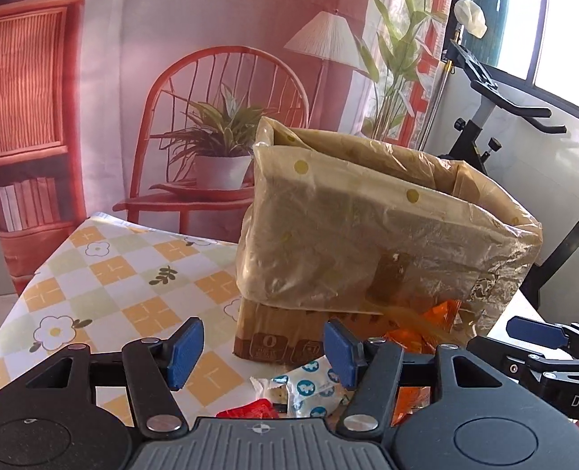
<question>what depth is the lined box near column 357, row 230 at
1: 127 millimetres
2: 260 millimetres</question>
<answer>2</answer>
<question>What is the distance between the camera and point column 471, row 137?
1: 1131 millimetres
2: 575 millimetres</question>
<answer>1</answer>
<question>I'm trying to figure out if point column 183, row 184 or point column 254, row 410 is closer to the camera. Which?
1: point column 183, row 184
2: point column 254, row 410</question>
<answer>2</answer>
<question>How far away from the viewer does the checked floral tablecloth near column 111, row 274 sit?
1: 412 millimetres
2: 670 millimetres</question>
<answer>1</answer>
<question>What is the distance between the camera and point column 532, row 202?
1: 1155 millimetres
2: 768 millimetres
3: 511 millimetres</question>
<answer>1</answer>
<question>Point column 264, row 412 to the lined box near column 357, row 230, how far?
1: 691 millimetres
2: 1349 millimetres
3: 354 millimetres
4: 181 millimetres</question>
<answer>4</answer>
